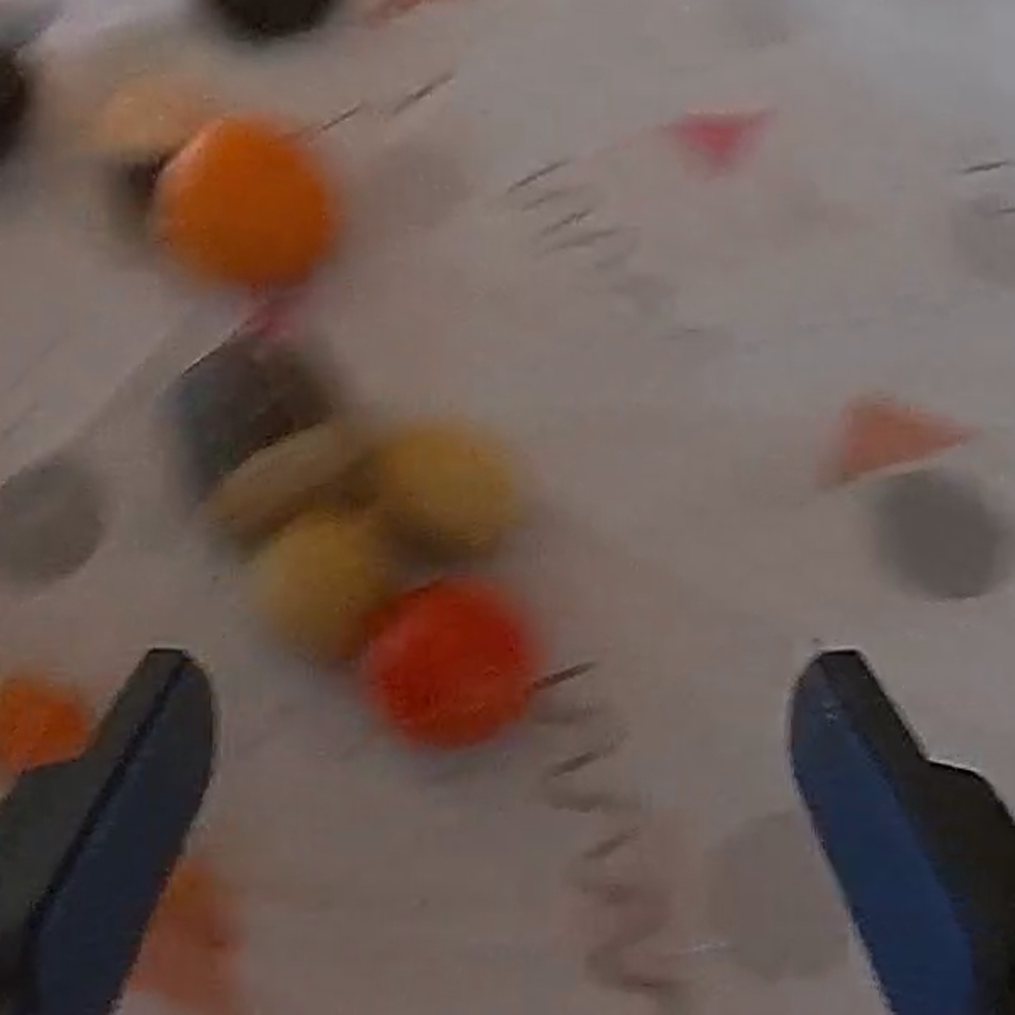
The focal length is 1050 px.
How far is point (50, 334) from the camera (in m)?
0.231
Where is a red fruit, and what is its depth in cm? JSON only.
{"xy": [446, 658], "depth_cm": 17.0}
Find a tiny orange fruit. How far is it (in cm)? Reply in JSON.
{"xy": [29, 718], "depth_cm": 16.5}
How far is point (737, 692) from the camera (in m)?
0.183
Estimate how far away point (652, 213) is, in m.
0.249
